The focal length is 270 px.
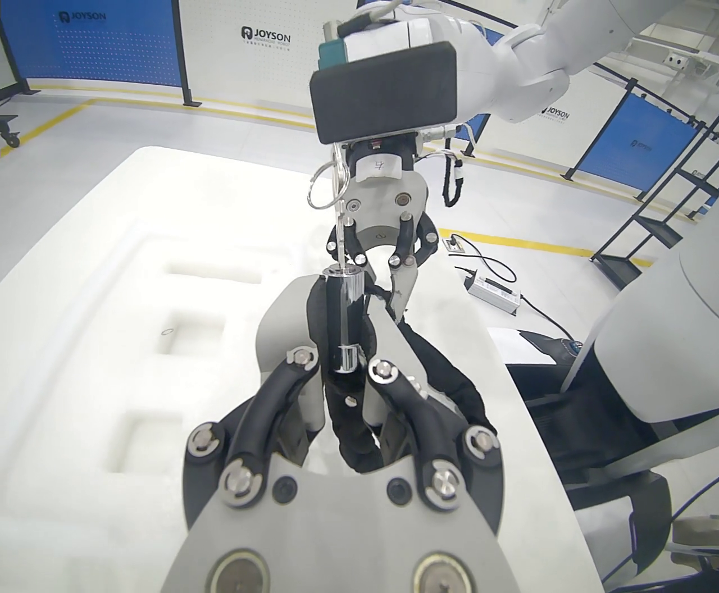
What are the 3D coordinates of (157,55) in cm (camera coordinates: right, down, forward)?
(-160.9, -211.1, 211.8)

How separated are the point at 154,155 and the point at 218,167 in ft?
0.381

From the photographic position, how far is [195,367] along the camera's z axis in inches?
8.61

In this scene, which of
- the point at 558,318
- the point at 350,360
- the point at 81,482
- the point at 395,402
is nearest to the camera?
the point at 395,402

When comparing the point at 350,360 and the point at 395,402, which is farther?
the point at 350,360

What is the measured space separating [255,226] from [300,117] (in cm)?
283.3

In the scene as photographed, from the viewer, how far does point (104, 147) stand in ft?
5.354

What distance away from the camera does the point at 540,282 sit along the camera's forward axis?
162.7cm

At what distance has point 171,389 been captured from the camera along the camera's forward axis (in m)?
0.203

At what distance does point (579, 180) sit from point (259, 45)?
4036 mm

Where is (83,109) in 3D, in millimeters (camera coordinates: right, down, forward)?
(-2136, -1568, 1986)

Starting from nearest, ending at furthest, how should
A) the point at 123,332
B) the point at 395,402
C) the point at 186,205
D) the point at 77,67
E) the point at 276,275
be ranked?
1. the point at 395,402
2. the point at 123,332
3. the point at 276,275
4. the point at 186,205
5. the point at 77,67

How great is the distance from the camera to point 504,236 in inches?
76.01

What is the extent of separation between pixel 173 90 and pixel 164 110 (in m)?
0.318

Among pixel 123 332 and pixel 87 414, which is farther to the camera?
pixel 123 332

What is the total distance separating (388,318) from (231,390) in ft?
0.529

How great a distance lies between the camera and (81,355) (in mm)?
203

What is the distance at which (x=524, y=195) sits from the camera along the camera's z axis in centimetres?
256.7

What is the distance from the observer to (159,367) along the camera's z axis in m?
0.212

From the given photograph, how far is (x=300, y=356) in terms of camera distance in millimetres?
88

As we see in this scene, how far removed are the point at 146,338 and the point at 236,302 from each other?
3.29 inches

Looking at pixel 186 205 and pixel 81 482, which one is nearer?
pixel 81 482

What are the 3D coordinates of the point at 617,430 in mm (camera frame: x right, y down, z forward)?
(574, 272, 519)
